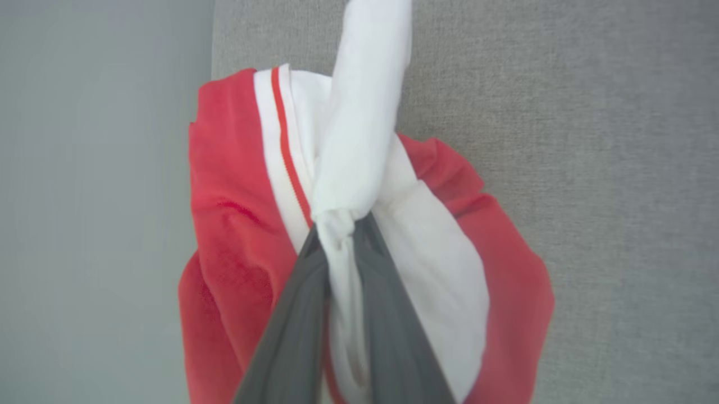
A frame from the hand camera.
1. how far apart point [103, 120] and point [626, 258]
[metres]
About 0.46 m.
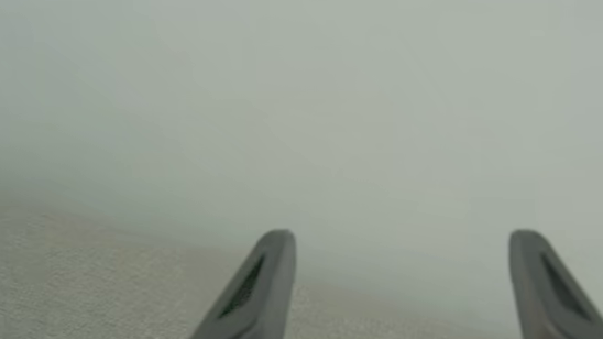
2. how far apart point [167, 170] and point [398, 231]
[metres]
About 0.27 m.
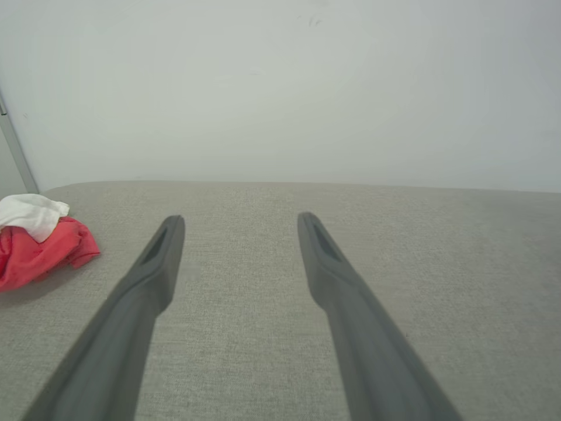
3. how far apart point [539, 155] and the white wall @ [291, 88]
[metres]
About 0.58 m.
